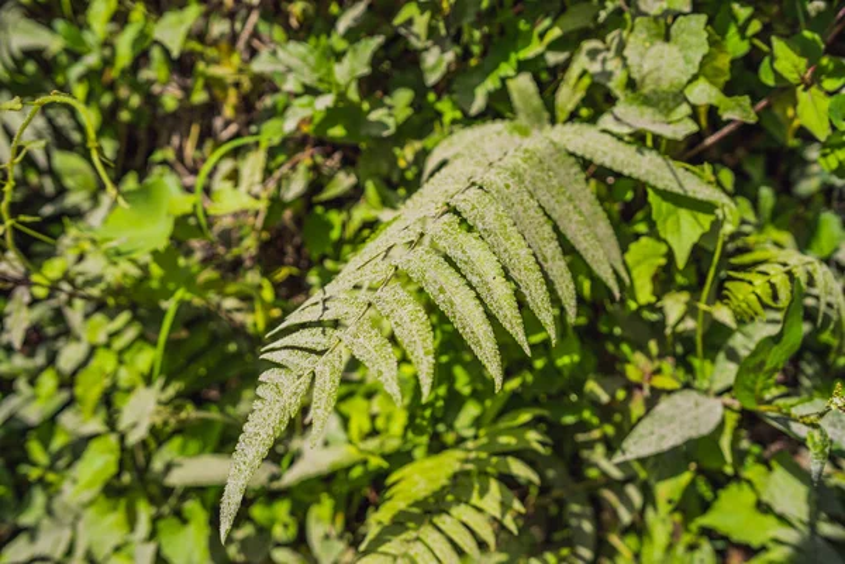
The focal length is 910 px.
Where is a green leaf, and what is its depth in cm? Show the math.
Pixel: (771, 354)
Opposite edges: (742, 405), (803, 286)
Size in the image = √((803 − 742)² + (405 − 286)²) = 134 px
Physical size ≈ 6.8 cm
Depth = focal length × physical size / size in the image = 910 × 6.8 / 134 = 46.2 cm
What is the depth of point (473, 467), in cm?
52.5
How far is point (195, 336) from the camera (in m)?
0.640
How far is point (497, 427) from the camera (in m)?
0.543
